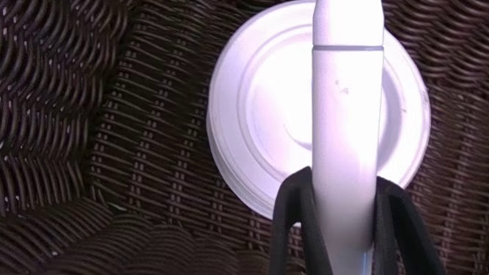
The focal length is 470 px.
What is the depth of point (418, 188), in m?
0.273
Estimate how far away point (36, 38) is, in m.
0.184
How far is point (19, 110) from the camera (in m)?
0.186
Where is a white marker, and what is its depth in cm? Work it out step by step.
Pixel: (346, 119)
Opposite edges: (312, 173), (377, 173)
Apparent size = 377 − 312 = 65 px
Physical size ≈ 1.5 cm
Depth = focal length × physical size ÷ apparent size = 470 × 1.5 ÷ 65 = 10.8 cm
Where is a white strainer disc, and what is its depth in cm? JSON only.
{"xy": [260, 111], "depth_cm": 22.6}
